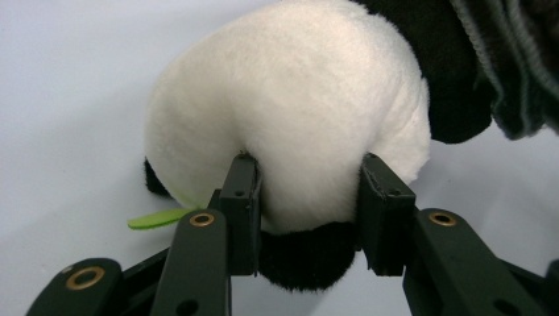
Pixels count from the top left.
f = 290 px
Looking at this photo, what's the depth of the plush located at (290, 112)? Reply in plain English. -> The plush located at (290, 112) lies at roughly 8.6 cm from the camera.
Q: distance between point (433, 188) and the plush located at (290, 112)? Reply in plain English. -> From point (433, 188) to the plush located at (290, 112) it is 21.5 cm.
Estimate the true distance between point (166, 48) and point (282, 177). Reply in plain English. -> The actual distance between point (166, 48) and point (282, 177) is close to 18.4 cm.
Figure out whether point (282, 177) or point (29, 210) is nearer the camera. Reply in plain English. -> Between point (29, 210) and point (282, 177), the one closer to the camera is point (282, 177).
